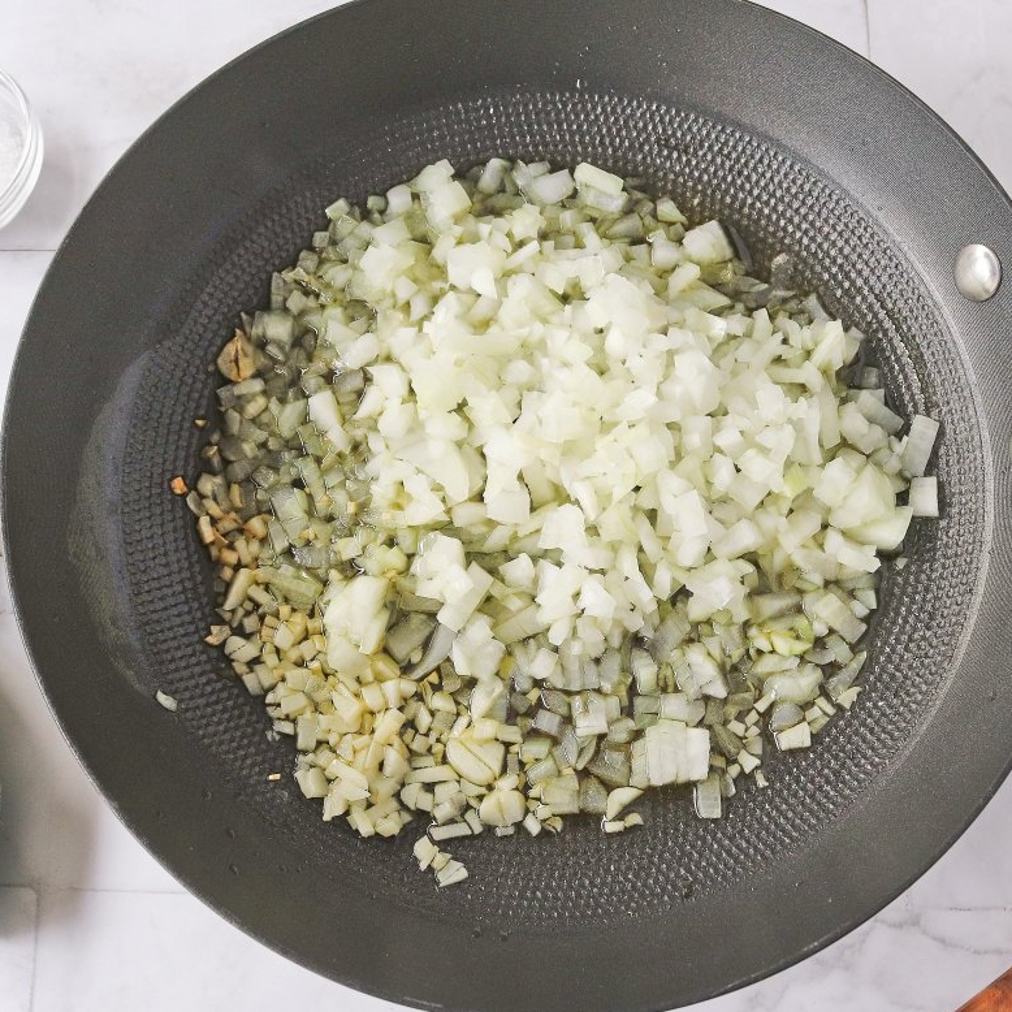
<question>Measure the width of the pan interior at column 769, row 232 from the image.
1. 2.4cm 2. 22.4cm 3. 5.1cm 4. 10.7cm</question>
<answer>2. 22.4cm</answer>
